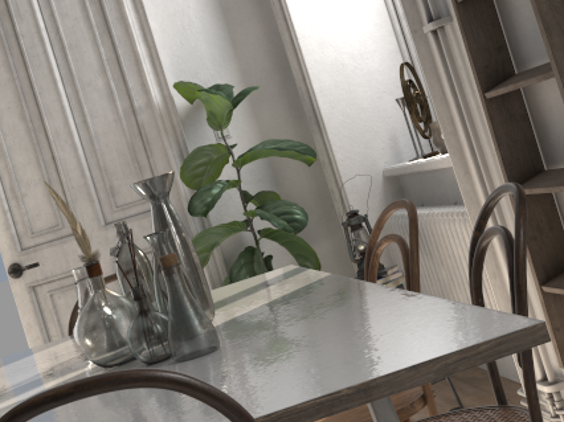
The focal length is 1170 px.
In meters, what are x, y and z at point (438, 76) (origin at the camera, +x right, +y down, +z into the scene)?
(0.49, -0.42, 3.66)

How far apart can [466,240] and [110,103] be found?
7.57 ft

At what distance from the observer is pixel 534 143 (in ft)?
9.96

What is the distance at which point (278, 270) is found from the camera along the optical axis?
3768mm

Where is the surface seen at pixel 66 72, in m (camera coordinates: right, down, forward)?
(-1.09, -0.70, 5.89)

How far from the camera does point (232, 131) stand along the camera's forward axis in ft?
19.1

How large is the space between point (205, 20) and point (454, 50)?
2.57 m

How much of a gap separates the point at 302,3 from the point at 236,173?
0.92m

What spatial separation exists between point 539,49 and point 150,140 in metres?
3.21

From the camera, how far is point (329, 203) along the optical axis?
590 cm

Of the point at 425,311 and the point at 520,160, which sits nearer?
the point at 425,311

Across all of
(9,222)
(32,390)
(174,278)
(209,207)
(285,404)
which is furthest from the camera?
(9,222)

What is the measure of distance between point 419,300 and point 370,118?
341 centimetres

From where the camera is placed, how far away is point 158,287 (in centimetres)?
268

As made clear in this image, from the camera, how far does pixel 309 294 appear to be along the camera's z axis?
2857 millimetres

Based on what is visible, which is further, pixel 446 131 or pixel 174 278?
pixel 446 131

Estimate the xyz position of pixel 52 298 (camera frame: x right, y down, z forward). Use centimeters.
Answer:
(-119, 45, 604)

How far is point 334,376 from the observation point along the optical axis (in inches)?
68.1

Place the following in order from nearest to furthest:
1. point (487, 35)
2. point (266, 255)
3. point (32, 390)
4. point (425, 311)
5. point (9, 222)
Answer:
point (425, 311) → point (32, 390) → point (487, 35) → point (266, 255) → point (9, 222)

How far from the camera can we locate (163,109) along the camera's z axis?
5.77 m

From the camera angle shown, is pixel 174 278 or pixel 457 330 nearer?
pixel 457 330

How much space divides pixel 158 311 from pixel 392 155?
3024 millimetres

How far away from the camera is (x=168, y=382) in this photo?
145cm
